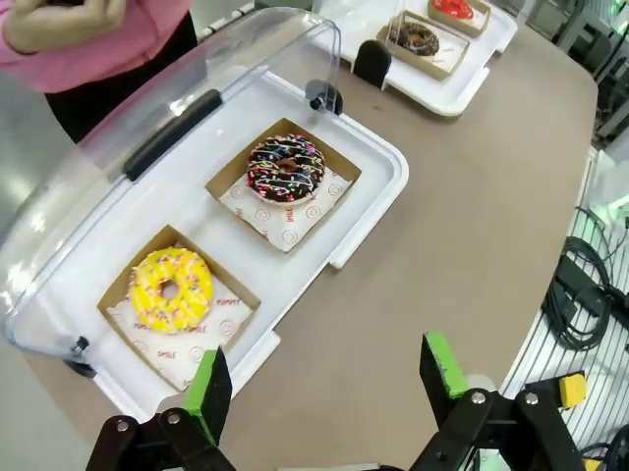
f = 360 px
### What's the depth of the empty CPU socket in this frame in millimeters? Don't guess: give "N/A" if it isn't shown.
N/A

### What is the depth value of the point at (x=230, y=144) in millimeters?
458 mm

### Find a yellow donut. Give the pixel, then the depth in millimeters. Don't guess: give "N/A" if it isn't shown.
(x=170, y=288), 361 mm

